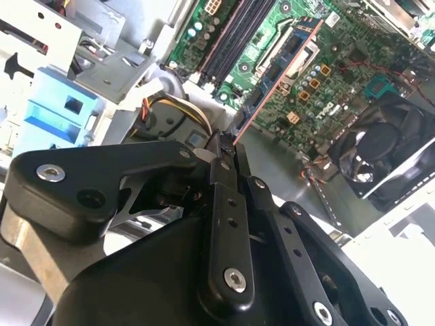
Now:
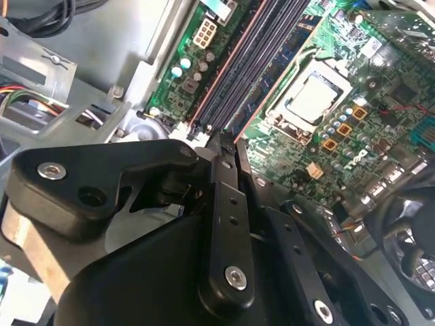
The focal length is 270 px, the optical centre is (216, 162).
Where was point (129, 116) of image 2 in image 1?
[152, 69]
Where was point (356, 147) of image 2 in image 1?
[324, 99]
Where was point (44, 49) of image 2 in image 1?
[104, 7]
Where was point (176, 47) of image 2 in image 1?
[192, 14]
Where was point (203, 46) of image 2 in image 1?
[212, 13]
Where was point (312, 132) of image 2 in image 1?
[290, 84]
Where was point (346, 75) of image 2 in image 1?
[315, 40]
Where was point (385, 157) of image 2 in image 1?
[345, 107]
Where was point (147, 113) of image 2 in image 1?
[167, 66]
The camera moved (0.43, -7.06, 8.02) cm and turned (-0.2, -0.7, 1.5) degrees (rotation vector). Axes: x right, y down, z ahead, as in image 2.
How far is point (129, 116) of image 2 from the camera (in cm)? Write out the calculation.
In image 1: (152, 69)
Lens distortion: small
Without the rotation = (152, 69) rotated by (0.2, 0.7, -1.5) degrees = (153, 70)
Parallax in y = 70 - 116 = -46 px
Pixels from centre = 70 - 162 = -92 px
Depth = (focal length * move down - pixels from centre * move ahead) / parallax = (270 * (-7.06) - (-92) * 8.02) / (-46) = (-1906.2 - (-737.84)) / (-46) = -1168.36 / (-46) = 25.4 cm
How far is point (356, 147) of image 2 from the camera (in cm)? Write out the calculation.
In image 1: (324, 99)
Lens distortion: small
Without the rotation = (324, 99) rotated by (0.2, 0.7, -1.5) degrees = (326, 95)
Parallax in y = 95 - 147 = -52 px
Pixels from centre = 95 - 162 = -67 px
Depth = (focal length * move down - pixels from centre * move ahead) / parallax = (270 * (-7.06) - (-67) * 8.02) / (-52) = (-1906.2 - (-537.34)) / (-52) = -1368.86 / (-52) = 26.3 cm
